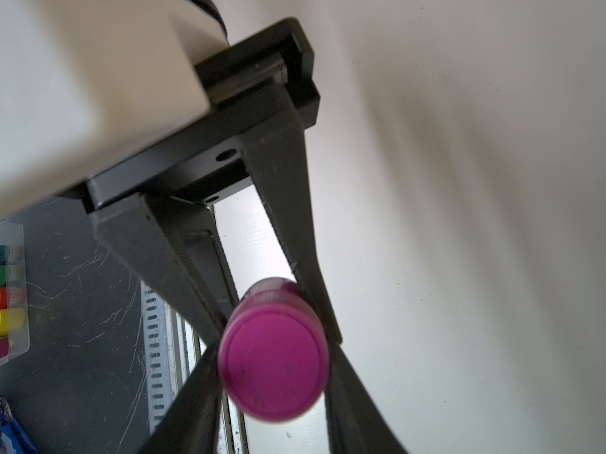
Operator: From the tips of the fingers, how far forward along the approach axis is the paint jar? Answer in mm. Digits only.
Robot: 6
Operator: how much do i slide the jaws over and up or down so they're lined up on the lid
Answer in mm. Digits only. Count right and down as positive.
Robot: (2, -13)
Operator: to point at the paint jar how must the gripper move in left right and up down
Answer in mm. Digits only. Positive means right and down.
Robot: (1, -24)
